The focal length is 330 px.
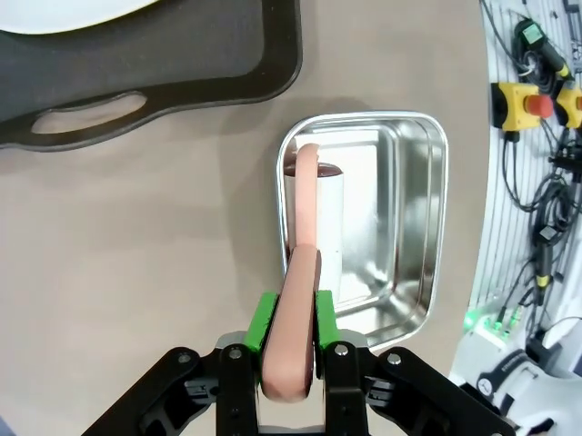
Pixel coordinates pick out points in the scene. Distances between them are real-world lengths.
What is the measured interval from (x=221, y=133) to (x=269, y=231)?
0.084 m

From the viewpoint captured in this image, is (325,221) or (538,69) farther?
(538,69)

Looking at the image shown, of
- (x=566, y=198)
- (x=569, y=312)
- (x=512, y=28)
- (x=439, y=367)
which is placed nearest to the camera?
(x=439, y=367)

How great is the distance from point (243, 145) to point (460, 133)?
210mm

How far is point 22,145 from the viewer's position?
0.154 m

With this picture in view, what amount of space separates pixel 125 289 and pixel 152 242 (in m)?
0.047

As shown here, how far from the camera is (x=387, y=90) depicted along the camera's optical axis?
25.0 centimetres

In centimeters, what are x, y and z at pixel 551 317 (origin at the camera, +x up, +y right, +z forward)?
(-27.7, 76.6, 72.5)

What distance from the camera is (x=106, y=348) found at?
24.6 cm

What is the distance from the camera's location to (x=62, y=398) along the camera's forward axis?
24.6 cm

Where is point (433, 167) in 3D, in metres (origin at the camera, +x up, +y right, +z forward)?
(0.042, 0.107, 0.230)

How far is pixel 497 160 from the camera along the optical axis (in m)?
0.504

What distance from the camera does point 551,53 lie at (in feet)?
1.357

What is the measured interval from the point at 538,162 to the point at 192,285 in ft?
2.262

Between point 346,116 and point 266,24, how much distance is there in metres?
0.091

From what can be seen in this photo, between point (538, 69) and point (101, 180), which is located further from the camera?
point (538, 69)

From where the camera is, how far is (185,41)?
0.193m

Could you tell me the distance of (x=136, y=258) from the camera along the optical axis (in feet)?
0.764

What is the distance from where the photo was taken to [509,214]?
555 mm

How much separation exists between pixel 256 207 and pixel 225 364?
163mm

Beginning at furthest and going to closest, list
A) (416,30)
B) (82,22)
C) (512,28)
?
(512,28) → (416,30) → (82,22)

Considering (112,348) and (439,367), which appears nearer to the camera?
(112,348)

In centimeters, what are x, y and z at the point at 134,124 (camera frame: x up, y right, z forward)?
(5.8, -9.2, 17.3)
